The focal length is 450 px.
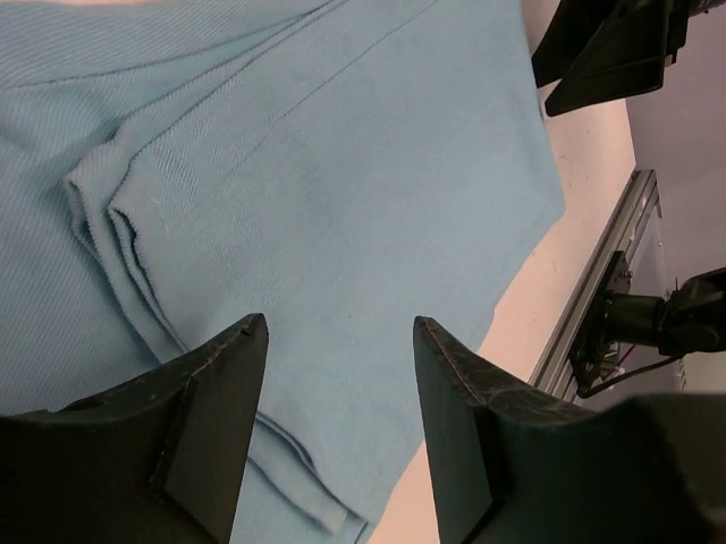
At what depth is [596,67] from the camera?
1.097ft

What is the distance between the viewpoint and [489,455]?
6.6 cm

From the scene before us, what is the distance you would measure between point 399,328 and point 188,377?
223 millimetres

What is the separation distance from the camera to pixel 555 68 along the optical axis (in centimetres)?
38.8

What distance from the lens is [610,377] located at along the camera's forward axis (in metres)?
0.574

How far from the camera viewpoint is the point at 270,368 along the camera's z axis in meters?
0.234

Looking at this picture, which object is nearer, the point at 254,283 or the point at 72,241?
the point at 72,241

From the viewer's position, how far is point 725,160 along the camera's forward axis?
635 mm

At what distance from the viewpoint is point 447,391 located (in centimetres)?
9.5

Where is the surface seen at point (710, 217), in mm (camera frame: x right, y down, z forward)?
(568, -95, 702)

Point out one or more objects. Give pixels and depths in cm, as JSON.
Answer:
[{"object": "trousers", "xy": [342, 193], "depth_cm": 26.3}]

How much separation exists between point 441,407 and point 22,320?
15.0 centimetres

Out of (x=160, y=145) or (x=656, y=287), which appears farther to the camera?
(x=656, y=287)

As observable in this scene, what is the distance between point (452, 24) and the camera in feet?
1.083

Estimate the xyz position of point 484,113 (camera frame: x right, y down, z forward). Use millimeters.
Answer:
(108, -134, 366)

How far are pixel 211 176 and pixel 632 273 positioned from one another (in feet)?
2.112

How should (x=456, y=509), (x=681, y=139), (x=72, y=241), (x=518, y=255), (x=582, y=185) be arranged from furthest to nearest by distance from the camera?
(x=681, y=139) → (x=582, y=185) → (x=518, y=255) → (x=72, y=241) → (x=456, y=509)

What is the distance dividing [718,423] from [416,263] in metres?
0.281
